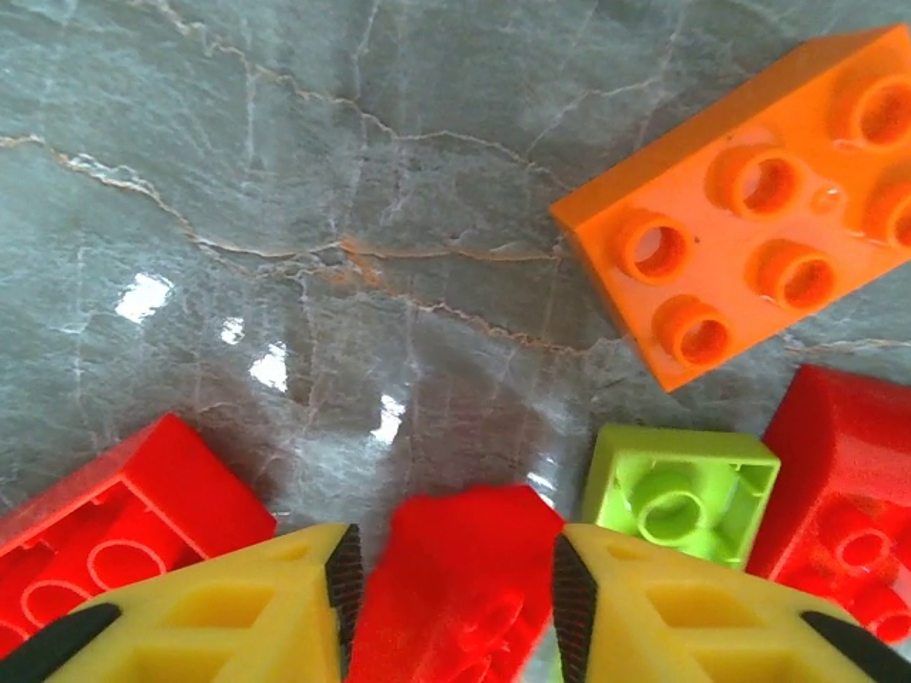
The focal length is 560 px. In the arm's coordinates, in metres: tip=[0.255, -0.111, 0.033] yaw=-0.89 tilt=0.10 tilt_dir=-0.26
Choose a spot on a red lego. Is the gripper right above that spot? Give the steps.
Red lego: pixel (454, 548)
Going straight down, the gripper lands at: (449, 494)
Gap right in the picture ≈ 0.000 m
Gap up in the picture ≈ -0.004 m
Picture right, in the arm's axes = (cos(yaw), sin(yaw)) = (cos(-0.89), sin(-0.89)) = (0.629, -0.777)
Picture up, in the arm's axes = (-sin(yaw), cos(yaw)) = (0.777, 0.629)
Move = gap right × picture right + gap up × picture up = 0.000 × (0.629, -0.777) + (-0.004) × (0.777, 0.629) = (-0.003, -0.003) m
New position = tip + move = (0.255, -0.111) + (-0.003, -0.003) = (0.252, -0.114) m
Length of the move = √((-0.003)² + (-0.003)²) = 0.004 m
Lined up (within 0.02 m)? 0.004 < 0.02, so yes
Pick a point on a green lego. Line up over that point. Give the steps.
Green lego: pixel (681, 493)
Going straight down, the gripper lands at: (449, 494)
Gap right in the picture ≈ 0.042 m
Gap up in the picture ≈ 0.002 m
Picture right, in the arm's axes = (cos(yaw), sin(yaw)) = (cos(-0.89), sin(-0.89)) = (0.629, -0.777)
Picture up, in the arm's axes = (-sin(yaw), cos(yaw)) = (0.777, 0.629)
Move = gap right × picture right + gap up × picture up = 0.042 × (0.629, -0.777) + 0.002 × (0.777, 0.629) = (0.028, -0.031) m
New position = tip + move = (0.255, -0.111) + (0.028, -0.031) = (0.283, -0.142) m
Length of the move = √(0.028² + (-0.031)²) = 0.042 m
Already lined up (within 0.02 m)? 0.042 ≥ 0.02, so no
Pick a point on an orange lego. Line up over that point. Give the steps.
Orange lego: pixel (756, 201)
Going straight down, the gripper lands at: (449, 494)
Gap right in the picture ≈ 0.044 m
Gap up in the picture ≈ 0.056 m
Picture right, in the arm's axes = (cos(yaw), sin(yaw)) = (cos(-0.89), sin(-0.89)) = (0.629, -0.777)
Picture up, in the arm's axes = (-sin(yaw), cos(yaw)) = (0.777, 0.629)
Move = gap right × picture right + gap up × picture up = 0.044 × (0.629, -0.777) + 0.056 × (0.777, 0.629) = (0.071, 0.001) m
New position = tip + move = (0.255, -0.111) + (0.071, 0.001) = (0.326, -0.110) m
Length of the move = √(0.071² + 0.001²) = 0.071 m
Already lined up (within 0.02 m)? 0.071 ≥ 0.02, so no
